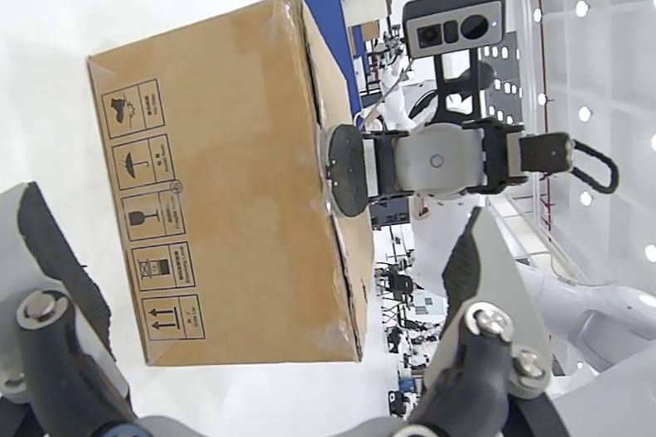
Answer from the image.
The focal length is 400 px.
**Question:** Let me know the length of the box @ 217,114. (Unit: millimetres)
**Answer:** My estimate is 233 millimetres.

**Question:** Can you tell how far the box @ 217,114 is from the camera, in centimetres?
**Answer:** Its depth is about 26.2 centimetres.

